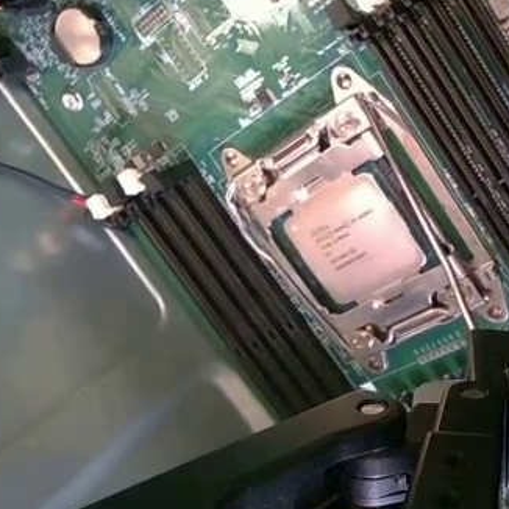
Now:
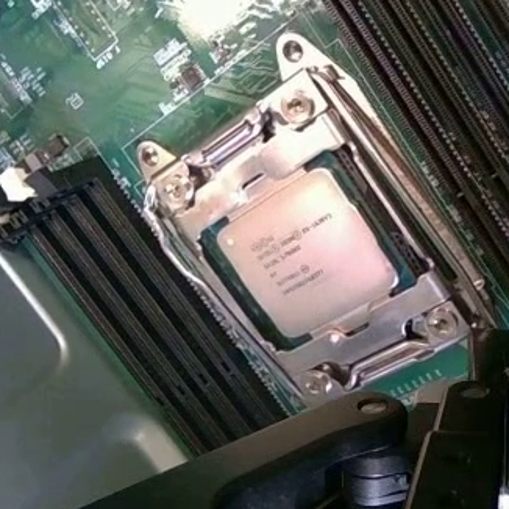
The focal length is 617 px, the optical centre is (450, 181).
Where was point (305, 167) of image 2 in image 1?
[352, 172]
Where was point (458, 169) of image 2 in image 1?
[473, 175]
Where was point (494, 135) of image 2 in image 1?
[501, 148]
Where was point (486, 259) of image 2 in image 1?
[495, 246]
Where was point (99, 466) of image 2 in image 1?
[192, 400]
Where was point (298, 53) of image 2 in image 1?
[348, 82]
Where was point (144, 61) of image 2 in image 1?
[227, 86]
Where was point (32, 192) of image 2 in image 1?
[142, 188]
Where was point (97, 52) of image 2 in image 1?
[190, 77]
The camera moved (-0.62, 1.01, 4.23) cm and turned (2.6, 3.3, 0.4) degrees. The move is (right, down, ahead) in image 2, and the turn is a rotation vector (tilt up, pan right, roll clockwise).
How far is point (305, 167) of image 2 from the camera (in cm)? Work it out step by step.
Match in image 1: (352, 172)
Lens distortion: small
Corrected for the turn = (352, 172) rotated by (-2.6, -3.3, -0.4) degrees = (315, 201)
Shift in y = 201 - 167 = 34 px
Pixels from centre = 201 - 181 = 20 px
Depth = (focal length * move down - pixels from centre * move ahead) / shift = (617 * 1.01 - 20 * 4.23) / 34 = (623.17 - 84.6) / 34 = 538.57 / 34 = 15.8 cm
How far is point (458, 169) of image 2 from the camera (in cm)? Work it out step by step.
Match in image 1: (473, 175)
Lens distortion: small
Corrected for the turn = (473, 175) rotated by (-2.6, -3.3, -0.4) degrees = (438, 203)
Shift in y = 203 - 169 = 34 px
Pixels from centre = 203 - 181 = 22 px
Depth = (focal length * move down - pixels from centre * move ahead) / shift = (617 * 1.01 - 22 * 4.23) / 34 = (623.17 - 93.06) / 34 = 530.11 / 34 = 15.6 cm
